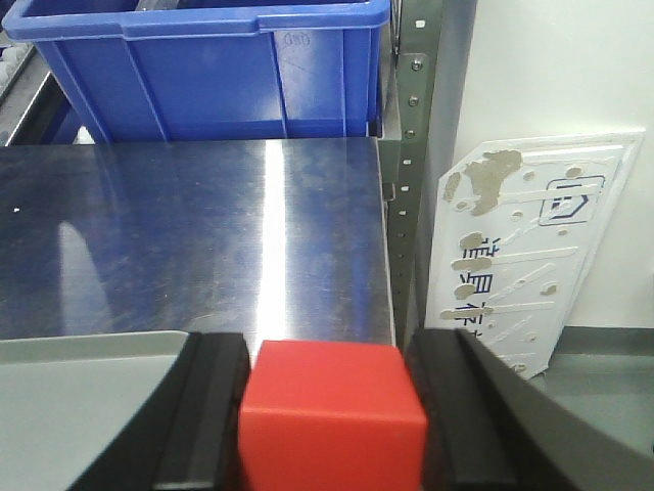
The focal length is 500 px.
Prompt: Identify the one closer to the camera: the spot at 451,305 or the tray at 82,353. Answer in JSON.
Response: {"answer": "tray at 82,353"}

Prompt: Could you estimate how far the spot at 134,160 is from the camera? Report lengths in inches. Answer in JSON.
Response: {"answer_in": 21.6}

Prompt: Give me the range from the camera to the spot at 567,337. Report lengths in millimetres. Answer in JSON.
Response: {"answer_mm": 1204}

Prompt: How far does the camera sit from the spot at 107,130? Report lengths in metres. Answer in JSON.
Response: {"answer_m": 0.571}

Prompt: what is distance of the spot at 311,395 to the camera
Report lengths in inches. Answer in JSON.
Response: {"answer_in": 3.6}

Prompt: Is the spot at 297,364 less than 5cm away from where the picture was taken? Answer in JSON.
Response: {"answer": false}

